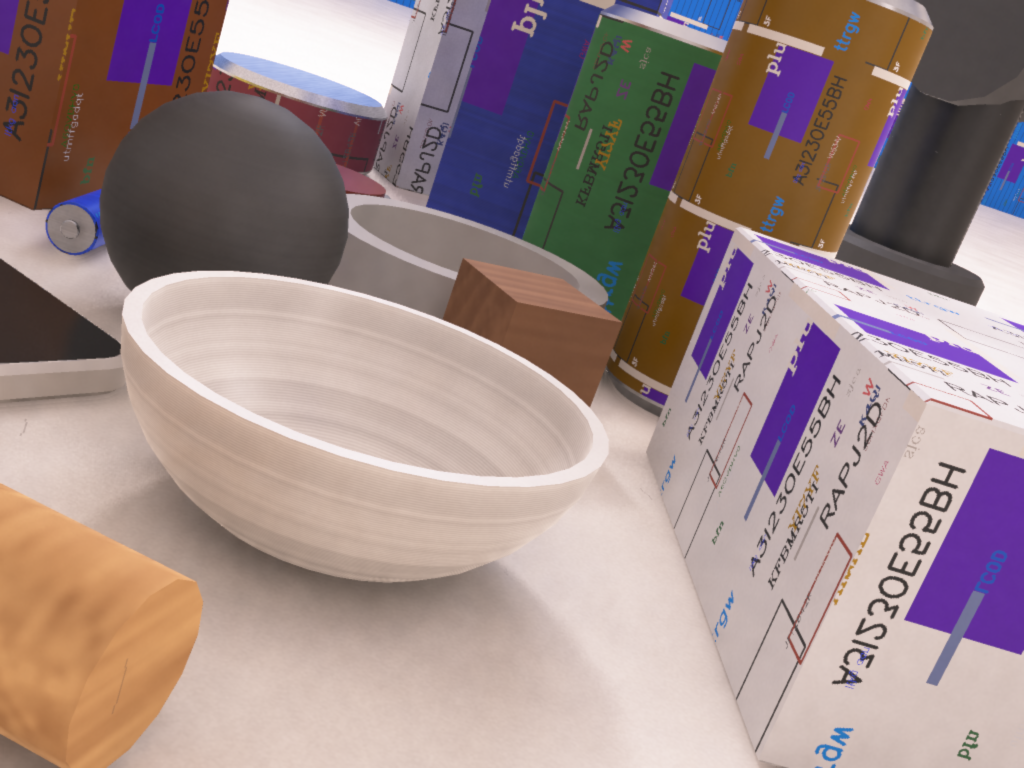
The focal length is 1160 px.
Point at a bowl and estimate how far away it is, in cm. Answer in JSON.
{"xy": [356, 403], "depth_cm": 24.4}
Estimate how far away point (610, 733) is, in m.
0.182
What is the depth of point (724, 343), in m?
0.274
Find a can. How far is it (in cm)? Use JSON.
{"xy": [768, 160], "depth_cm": 32.3}
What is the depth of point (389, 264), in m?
0.326
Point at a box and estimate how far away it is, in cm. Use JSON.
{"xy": [853, 511], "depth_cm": 18.2}
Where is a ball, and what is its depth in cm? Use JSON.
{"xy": [223, 193], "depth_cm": 25.5}
